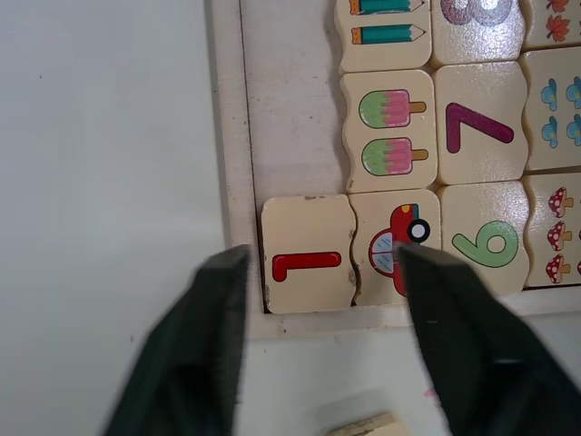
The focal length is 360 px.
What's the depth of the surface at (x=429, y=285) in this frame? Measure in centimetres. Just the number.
7.8
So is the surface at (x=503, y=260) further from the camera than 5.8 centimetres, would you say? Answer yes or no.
yes
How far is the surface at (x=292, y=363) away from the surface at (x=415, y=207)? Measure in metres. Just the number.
0.065
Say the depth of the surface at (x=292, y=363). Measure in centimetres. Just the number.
11.9
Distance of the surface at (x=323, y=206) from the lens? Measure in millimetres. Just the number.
109
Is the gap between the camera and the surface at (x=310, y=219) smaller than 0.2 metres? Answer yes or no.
yes
